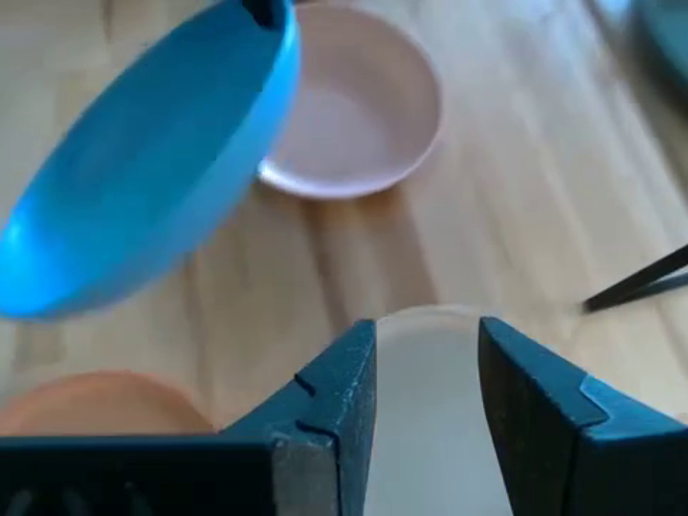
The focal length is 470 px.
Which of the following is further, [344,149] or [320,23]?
[320,23]

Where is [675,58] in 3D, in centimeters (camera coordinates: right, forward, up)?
(33.8, 44.0, 20.4)

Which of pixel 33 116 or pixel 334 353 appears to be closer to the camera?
pixel 334 353

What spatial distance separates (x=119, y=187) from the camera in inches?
9.87

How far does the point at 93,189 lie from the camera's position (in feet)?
0.841

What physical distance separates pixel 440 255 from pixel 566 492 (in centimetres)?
32.0

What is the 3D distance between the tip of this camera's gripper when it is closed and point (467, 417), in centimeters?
25.7

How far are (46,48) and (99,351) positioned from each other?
278 millimetres

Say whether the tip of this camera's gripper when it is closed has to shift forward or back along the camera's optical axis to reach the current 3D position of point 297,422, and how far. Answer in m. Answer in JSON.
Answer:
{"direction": "back", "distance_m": 0.046}

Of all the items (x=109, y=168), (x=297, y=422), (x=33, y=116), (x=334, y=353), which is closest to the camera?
(x=297, y=422)

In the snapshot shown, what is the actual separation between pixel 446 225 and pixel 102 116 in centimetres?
25.5

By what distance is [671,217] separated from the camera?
0.398 metres

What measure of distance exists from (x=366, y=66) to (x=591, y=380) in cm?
41.8

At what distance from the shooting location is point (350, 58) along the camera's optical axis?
1.443ft

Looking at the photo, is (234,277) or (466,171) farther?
(466,171)

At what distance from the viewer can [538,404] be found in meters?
0.070

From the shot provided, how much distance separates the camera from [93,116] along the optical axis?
10.95 inches

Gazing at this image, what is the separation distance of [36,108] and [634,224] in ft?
1.717

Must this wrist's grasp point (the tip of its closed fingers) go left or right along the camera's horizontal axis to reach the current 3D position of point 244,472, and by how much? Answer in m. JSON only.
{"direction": "left", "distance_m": 0.028}

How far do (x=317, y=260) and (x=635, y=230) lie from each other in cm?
28.3

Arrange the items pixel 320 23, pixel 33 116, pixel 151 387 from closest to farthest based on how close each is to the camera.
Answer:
pixel 151 387 → pixel 33 116 → pixel 320 23

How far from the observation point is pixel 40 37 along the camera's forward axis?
430 mm

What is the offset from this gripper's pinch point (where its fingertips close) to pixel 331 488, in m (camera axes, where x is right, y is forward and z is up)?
(-0.022, -0.051, -0.009)

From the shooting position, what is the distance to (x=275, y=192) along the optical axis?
38.9 cm

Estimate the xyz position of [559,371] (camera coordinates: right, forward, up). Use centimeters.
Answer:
(3.6, 7.4, -1.9)

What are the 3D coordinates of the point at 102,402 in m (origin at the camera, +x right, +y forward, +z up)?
(-0.162, 0.326, -0.097)

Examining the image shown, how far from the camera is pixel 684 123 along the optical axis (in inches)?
17.10
